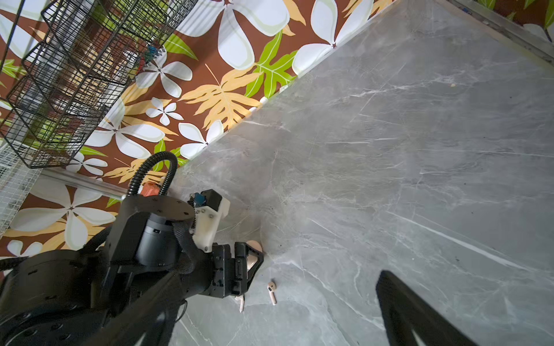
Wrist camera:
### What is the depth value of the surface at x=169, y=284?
8.6 centimetres

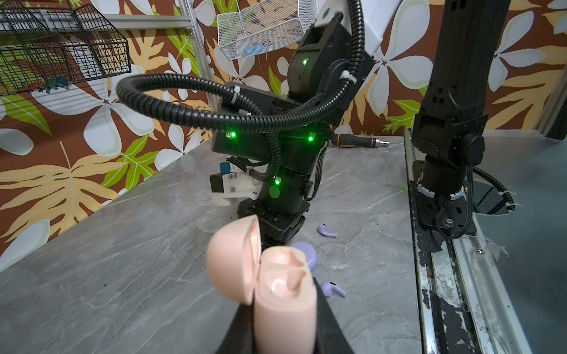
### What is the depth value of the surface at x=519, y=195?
35.6 centimetres

